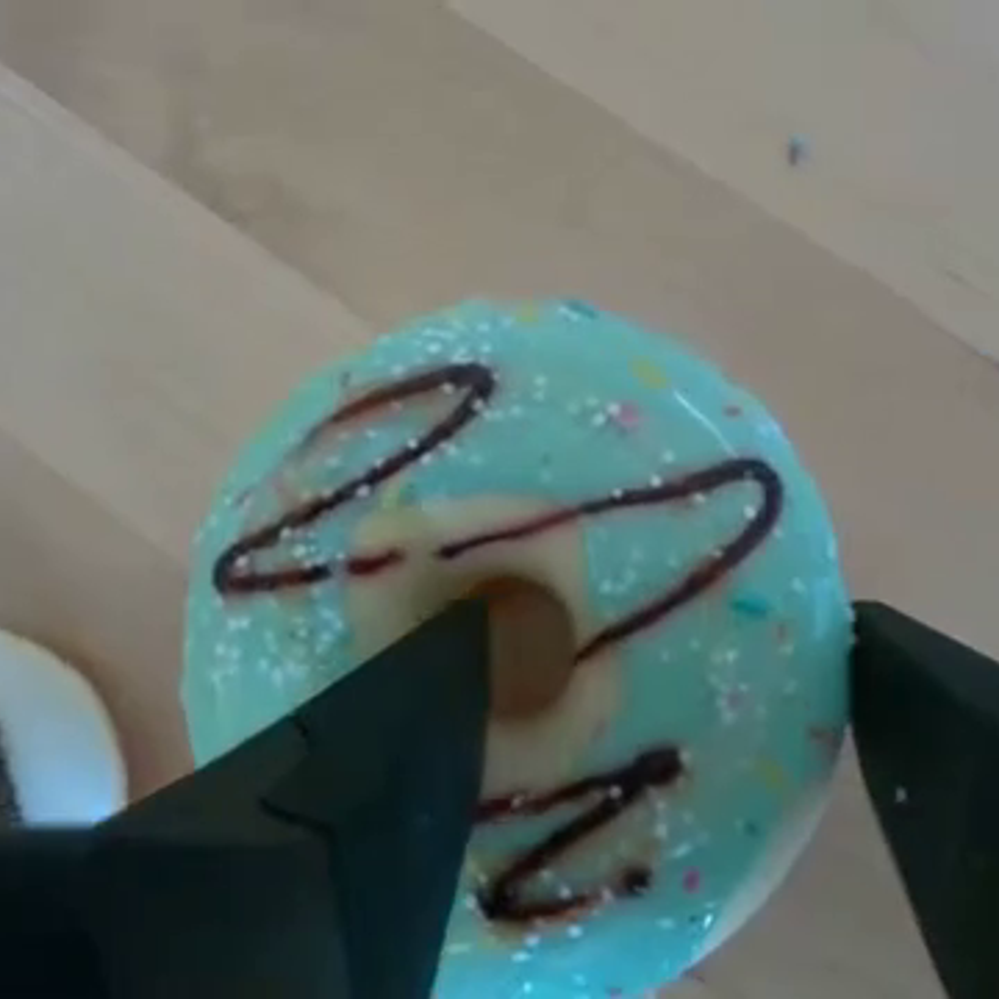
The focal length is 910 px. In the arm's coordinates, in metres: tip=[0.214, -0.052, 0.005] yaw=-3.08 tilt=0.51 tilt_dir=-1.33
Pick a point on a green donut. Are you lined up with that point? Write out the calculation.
Green donut: pixel (520, 667)
Spot straight below the gripper: (685, 654)
Gap right in the image ≈ -0.016 m
Gap up in the image ≈ -0.001 m
Image right, in the arm's axes = (cos(yaw), sin(yaw)) = (cos(-3.08), sin(-3.08)) = (-0.998, -0.062)
Image up, in the arm's axes = (-sin(yaw), cos(yaw)) = (0.062, -0.998)
Move = gap right × image right + gap up × image up = -0.016 × (-0.998, -0.062) + (-0.001) × (0.062, -0.998) = (0.016, 0.002) m
New position = tip + move = (0.214, -0.052) + (0.016, 0.002) = (0.230, -0.050) m
Distance to move = √(0.016² + 0.002²) = 0.016 m
Lined up (within 0.02 m)? 0.016 < 0.02, so yes
